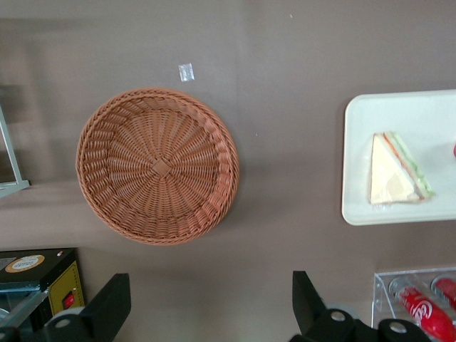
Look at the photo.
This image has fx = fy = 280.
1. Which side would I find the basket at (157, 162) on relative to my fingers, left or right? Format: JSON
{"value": "left"}
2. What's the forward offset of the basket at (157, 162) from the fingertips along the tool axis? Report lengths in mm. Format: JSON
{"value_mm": 389}
